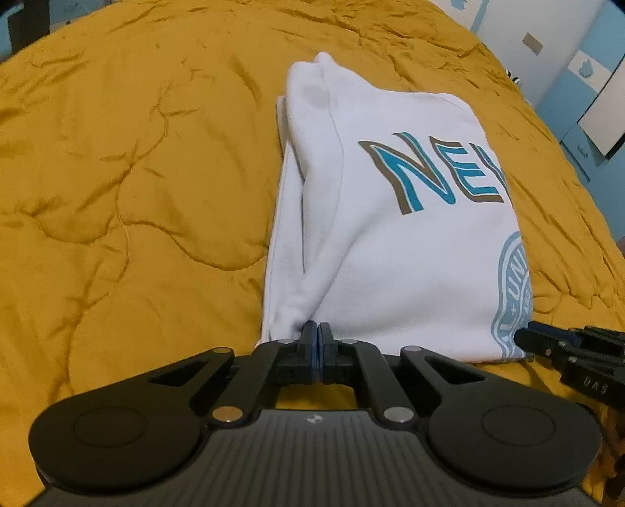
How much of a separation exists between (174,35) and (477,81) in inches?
31.98

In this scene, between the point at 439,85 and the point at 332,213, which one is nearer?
the point at 332,213

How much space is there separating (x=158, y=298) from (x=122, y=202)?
0.253ft

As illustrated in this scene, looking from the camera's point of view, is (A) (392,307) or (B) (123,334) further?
(A) (392,307)

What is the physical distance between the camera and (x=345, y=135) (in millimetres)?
211

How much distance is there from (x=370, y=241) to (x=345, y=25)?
76.4 centimetres

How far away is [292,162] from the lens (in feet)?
0.623

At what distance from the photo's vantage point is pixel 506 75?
89.6 cm

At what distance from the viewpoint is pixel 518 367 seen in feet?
0.544

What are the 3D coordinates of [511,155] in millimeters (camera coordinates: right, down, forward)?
(325, -173, 369)

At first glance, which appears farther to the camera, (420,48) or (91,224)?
(420,48)

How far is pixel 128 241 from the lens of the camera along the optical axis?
0.456 ft

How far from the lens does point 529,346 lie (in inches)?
6.24

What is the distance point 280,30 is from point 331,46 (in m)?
0.115

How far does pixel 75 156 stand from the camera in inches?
6.18

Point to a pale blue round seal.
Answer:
[513, 299]

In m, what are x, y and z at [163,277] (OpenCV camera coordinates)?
(-0.074, 0.008, 0.131)

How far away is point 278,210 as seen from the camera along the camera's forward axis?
0.560 feet
